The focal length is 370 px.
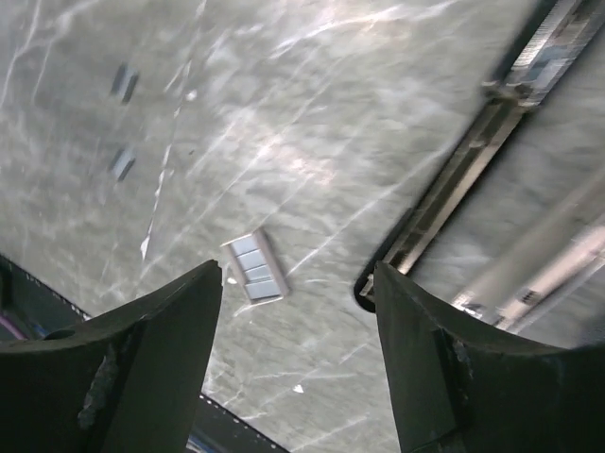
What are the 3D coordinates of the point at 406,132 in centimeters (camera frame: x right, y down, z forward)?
(5.7, -5.4, 21.9)

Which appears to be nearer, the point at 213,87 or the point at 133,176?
the point at 213,87

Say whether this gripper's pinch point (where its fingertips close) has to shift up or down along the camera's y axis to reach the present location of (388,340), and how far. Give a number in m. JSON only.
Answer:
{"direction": "down", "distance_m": 0.019}

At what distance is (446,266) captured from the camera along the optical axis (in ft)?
0.769

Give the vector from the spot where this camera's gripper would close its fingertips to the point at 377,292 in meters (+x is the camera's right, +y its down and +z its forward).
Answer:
(0.031, 0.008, -0.007)

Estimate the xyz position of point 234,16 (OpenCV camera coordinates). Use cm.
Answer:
(-4.7, -13.2, 23.3)

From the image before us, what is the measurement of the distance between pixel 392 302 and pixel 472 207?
130 millimetres

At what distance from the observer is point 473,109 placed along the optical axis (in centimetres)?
20.3

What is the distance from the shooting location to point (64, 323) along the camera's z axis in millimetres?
395

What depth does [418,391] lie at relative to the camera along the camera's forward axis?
0.287 ft

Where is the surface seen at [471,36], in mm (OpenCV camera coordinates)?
(85, -99, 193)

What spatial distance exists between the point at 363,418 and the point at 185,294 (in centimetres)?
24.4

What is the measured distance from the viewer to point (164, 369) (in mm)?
93

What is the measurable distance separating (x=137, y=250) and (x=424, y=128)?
0.257 m

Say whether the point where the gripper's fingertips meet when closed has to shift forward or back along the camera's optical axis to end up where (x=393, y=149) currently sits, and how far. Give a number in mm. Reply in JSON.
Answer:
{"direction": "forward", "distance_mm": 75}

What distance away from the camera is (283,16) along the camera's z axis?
0.731 feet

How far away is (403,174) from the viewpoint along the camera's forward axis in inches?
8.93

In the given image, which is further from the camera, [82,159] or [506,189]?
[82,159]

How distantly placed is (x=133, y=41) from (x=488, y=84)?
0.238m

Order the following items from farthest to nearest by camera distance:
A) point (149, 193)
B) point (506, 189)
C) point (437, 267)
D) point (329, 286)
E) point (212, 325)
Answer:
point (149, 193), point (329, 286), point (437, 267), point (506, 189), point (212, 325)

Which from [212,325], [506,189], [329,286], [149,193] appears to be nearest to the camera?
[212,325]

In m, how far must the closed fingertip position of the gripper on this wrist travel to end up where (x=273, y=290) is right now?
0.128

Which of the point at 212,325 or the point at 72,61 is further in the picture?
the point at 72,61

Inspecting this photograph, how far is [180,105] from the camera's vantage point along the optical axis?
10.49 inches

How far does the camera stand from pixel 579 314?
0.704ft

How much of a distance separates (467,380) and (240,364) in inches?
11.61

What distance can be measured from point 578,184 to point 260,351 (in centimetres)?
25.2
